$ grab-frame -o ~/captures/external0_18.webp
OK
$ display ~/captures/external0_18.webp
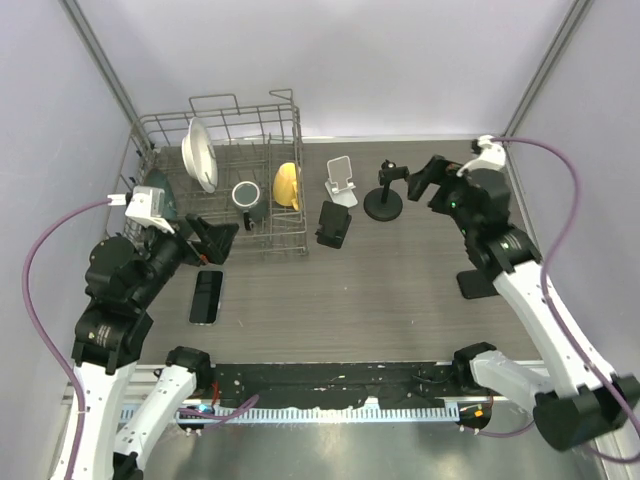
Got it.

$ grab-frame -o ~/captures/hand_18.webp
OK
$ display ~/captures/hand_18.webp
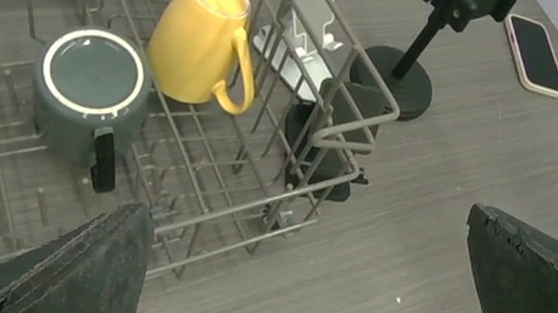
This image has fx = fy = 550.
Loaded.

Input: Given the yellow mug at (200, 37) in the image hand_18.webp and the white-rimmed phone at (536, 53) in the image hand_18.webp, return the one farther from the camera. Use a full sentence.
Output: Comparing the yellow mug at (200, 37) in the image hand_18.webp with the white-rimmed phone at (536, 53) in the image hand_18.webp, the object at greater depth is the white-rimmed phone.
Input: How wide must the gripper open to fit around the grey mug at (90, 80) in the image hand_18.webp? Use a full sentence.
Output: The physical width of the grey mug at (90, 80) in the image hand_18.webp comes out to 84 millimetres.
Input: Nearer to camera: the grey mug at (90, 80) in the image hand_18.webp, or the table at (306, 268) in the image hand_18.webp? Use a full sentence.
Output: Between the grey mug at (90, 80) in the image hand_18.webp and the table at (306, 268) in the image hand_18.webp, the one closer to the camera is the grey mug.
